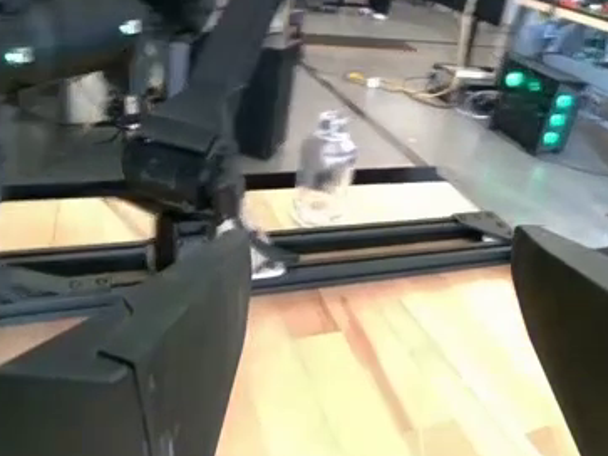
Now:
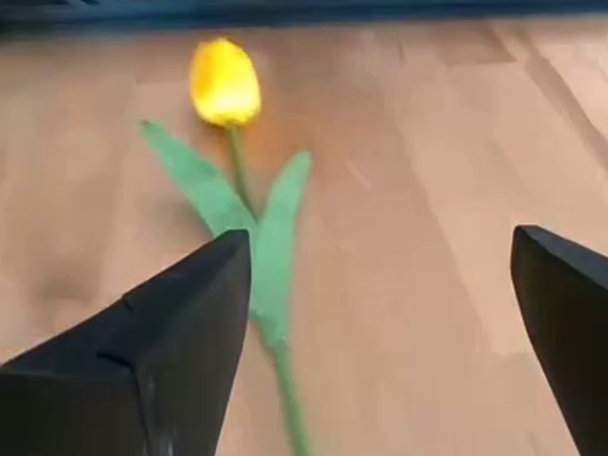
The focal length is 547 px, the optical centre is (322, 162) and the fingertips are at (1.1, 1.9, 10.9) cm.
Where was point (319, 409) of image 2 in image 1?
out of view
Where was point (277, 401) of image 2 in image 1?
out of view
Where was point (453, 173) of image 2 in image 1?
[293, 443]
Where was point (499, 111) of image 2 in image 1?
[327, 380]
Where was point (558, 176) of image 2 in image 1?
[365, 437]
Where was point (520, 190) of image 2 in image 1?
[339, 453]
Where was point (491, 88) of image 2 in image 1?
[321, 358]
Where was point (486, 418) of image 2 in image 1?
out of view
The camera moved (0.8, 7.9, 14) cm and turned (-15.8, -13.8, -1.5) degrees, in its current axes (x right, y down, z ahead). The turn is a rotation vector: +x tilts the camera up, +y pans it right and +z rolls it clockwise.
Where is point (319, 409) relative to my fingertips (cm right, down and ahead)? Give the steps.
Match in image 1: out of view, so can't triangulate
Depth: about 17.8 cm
Right of the camera = (x - centre x) * depth / focal length = (319 - 322) * 17.8 / 547 = -0.1 cm
Down from the camera = (y - centre y) * depth / focal length = (409 - 162) * 17.8 / 547 = 8.0 cm
Offset = (right, down, depth) - fingertips = (-0.1, 8.0, 17.8) - (1.1, 1.9, 10.9) = (-1.2, 6.1, 6.9) cm
Is that point where the fingertips would close? no
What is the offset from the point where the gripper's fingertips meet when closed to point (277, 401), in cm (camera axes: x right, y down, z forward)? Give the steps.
Match in image 1: out of view, so can't triangulate
Depth: about 18.0 cm
Right of the camera = (x - centre x) * depth / focal length = (277 - 322) * 18.0 / 547 = -1.5 cm
Down from the camera = (y - centre y) * depth / focal length = (401 - 162) * 18.0 / 547 = 7.9 cm
Offset = (right, down, depth) - fingertips = (-1.5, 7.9, 18.0) - (1.1, 1.9, 10.9) = (-2.6, 6.0, 7.1) cm
Is that point where the fingertips would close? no
